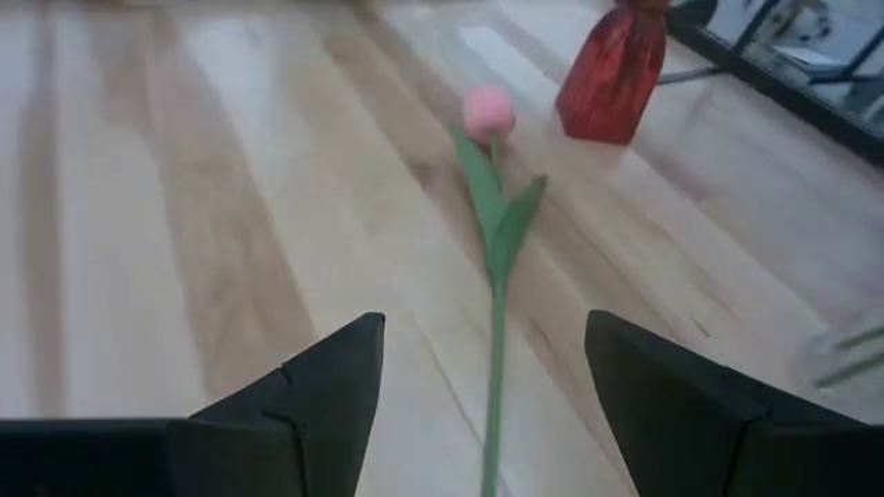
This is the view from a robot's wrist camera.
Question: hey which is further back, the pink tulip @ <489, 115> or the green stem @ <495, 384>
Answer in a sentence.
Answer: Of the two, the pink tulip @ <489, 115> and the green stem @ <495, 384>, the farther is the pink tulip.

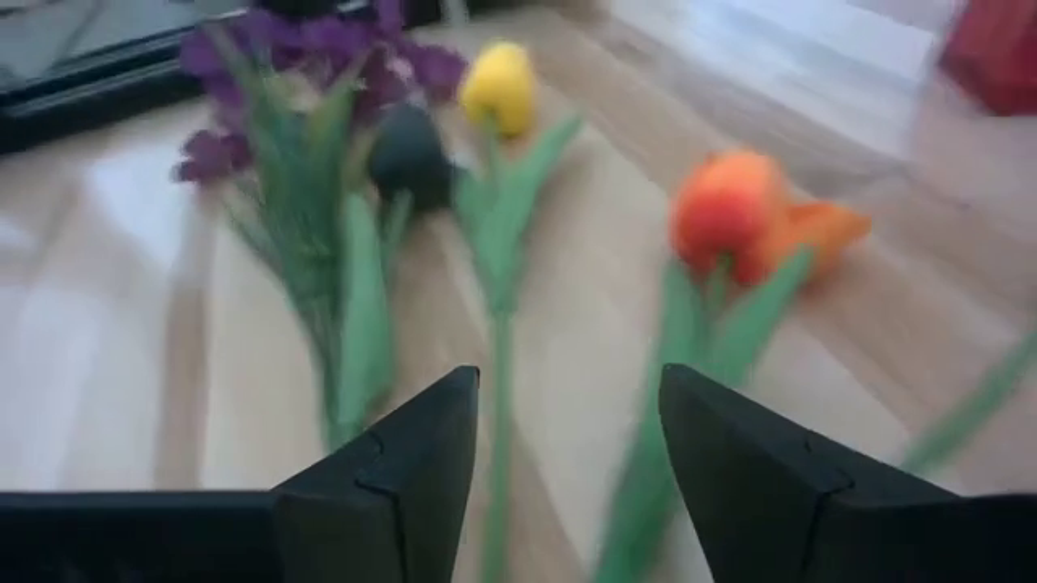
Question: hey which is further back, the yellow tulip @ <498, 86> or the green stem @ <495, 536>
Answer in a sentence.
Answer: Of the two, the yellow tulip @ <498, 86> and the green stem @ <495, 536>, the farther is the yellow tulip.

